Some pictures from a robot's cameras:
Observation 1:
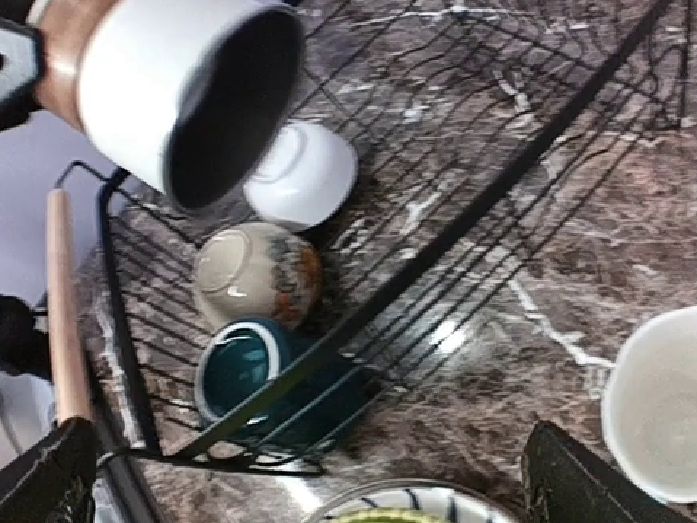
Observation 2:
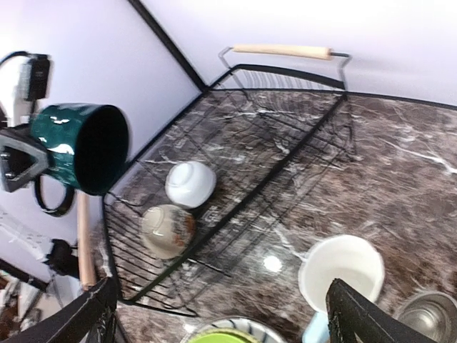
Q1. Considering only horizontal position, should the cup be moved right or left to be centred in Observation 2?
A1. Left.

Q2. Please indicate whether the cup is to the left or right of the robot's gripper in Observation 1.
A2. Right.

